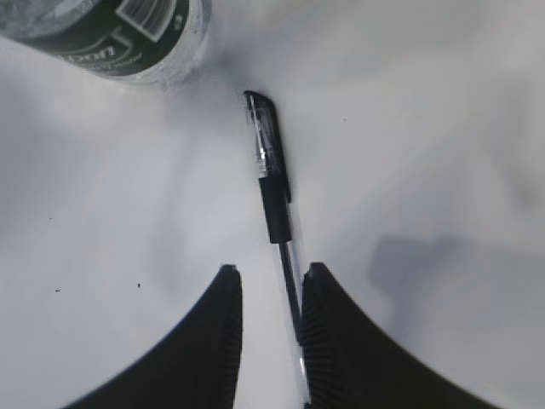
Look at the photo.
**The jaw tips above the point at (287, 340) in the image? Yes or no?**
yes

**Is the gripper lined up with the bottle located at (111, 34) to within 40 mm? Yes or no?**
no

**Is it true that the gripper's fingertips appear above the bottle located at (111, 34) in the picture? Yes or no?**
no

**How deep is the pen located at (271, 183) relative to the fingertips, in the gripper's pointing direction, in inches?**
~2.7 in

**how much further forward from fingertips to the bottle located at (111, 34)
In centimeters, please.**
~4.1 cm

